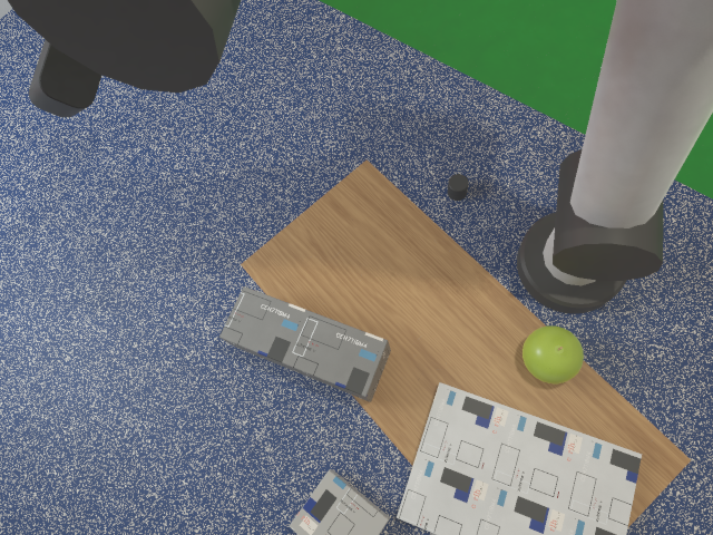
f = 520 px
What's the z-distance of the cylinder at [458, 187] from the camera? -> 28.2 inches
Which one is deeper in the image, the book at [514, 474] or the spot at pixel [177, 65]? -> the book at [514, 474]
In three-dimensional space, how far apart are the cylinder at [458, 187] and the box at [339, 511]? -> 17.3 inches
What's the distance to the box at [339, 511] from the camera position? -> 23.4 inches
